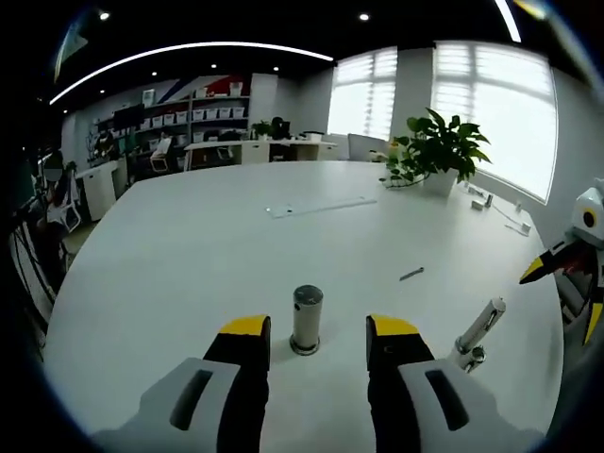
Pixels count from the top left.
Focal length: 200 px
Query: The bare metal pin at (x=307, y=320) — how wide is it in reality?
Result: 1.8cm
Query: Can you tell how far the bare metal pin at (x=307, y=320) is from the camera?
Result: 12.6cm
